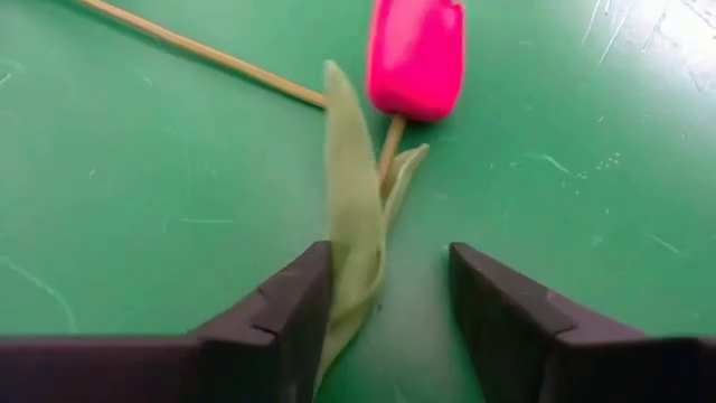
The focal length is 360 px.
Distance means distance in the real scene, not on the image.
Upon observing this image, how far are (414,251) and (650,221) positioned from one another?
0.069 metres

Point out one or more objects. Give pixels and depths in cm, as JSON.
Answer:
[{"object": "pale green leaf", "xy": [352, 258], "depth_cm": 9.8}, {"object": "bright pink tulip", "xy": [416, 56], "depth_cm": 9.8}]

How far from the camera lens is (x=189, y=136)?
12.3 cm

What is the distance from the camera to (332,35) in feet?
0.456

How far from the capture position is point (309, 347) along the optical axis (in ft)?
0.249

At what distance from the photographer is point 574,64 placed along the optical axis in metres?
0.129

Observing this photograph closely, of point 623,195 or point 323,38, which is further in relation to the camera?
point 323,38

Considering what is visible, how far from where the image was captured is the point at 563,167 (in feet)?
0.367

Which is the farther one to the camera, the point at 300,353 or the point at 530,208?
the point at 530,208

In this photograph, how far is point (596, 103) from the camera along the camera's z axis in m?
0.122

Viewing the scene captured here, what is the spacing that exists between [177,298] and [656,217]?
13.7cm

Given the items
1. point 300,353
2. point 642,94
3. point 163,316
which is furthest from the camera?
point 642,94

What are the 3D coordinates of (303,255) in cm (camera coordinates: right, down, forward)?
(-1.3, 1.4, 9.3)

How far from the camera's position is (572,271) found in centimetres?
9.8

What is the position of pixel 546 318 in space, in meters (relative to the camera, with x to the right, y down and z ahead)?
(0.033, 0.021, 0.063)

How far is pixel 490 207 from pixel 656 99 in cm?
7.3

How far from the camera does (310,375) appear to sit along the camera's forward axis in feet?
0.257

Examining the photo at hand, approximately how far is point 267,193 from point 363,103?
0.146 ft
